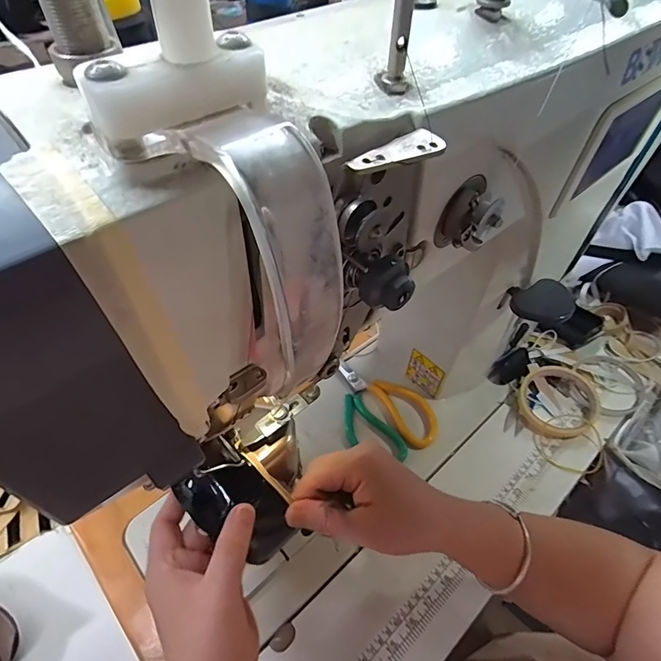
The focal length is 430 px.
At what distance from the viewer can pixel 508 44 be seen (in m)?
0.20

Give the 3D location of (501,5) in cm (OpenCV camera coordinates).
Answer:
(8.3, -15.8, 21.0)

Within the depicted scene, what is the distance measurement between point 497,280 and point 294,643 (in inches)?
14.82

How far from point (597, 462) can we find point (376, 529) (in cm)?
35.4

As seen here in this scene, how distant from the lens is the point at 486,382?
56.9 cm

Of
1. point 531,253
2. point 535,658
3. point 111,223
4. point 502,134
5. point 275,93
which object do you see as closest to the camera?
point 111,223

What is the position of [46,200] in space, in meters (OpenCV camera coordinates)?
(-0.071, -0.033, 0.108)

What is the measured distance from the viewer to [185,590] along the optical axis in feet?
0.88

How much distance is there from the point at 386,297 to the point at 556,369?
0.46 m

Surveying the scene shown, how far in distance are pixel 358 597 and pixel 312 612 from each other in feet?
0.15

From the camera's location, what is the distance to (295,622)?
398mm

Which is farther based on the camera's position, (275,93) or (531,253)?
(531,253)

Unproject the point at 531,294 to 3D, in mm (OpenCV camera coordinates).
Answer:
(182, -32, 392)

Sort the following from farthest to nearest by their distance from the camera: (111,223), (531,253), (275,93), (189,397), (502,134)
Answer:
(531,253) → (502,134) → (189,397) → (275,93) → (111,223)

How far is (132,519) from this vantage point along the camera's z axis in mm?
451

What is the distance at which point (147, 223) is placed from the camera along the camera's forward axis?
0.12 m

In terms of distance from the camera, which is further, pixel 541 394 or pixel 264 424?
pixel 541 394

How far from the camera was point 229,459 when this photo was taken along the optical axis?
0.957 feet

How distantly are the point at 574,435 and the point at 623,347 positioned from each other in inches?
6.79

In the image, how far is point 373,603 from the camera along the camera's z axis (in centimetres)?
40.7

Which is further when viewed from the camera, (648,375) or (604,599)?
(648,375)

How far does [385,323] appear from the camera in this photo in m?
0.56

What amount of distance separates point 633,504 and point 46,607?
0.68 m
